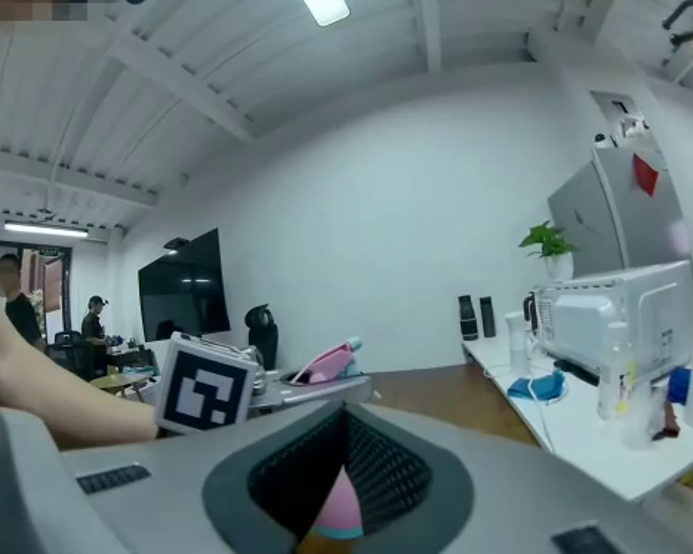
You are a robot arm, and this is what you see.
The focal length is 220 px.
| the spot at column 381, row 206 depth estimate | 4.5 feet |
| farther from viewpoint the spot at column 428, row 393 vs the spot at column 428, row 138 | The spot at column 428, row 138 |
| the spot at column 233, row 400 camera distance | 0.4 feet |
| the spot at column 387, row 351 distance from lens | 4.3 feet |
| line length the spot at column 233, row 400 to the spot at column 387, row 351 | 4.2 feet |
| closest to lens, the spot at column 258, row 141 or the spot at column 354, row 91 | The spot at column 354, row 91 |
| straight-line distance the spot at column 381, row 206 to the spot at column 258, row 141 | 4.4 feet |
